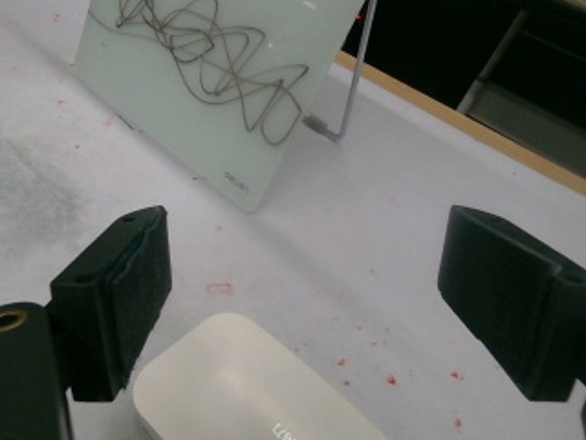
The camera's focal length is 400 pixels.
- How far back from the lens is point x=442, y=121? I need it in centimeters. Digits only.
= 45.1
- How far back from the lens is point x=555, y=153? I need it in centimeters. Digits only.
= 150.4
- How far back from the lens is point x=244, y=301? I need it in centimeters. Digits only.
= 22.0
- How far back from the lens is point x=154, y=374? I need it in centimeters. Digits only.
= 17.4
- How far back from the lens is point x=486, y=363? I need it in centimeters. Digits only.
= 23.4
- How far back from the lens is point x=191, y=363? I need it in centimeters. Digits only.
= 18.5
